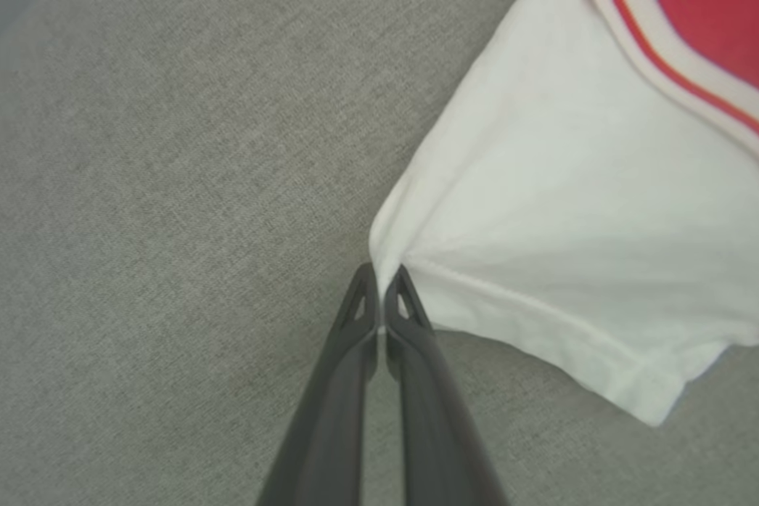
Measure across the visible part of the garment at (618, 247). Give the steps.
Physical size ≈ 11.7 cm
Edge pixels: (546, 360), (730, 75)
Apparent size = √((730 − 546)² + (360 − 75)²) = 339 px
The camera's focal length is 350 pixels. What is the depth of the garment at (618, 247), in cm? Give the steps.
Depth = focal length × physical size / apparent size = 350 × 11.7 / 339 = 12.1 cm
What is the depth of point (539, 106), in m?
0.120
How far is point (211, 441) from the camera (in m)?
0.139
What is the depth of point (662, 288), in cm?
11.4
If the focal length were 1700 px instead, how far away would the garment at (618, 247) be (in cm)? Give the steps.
Depth = focal length × physical size / apparent size = 1700 × 11.7 / 339 = 58.7 cm
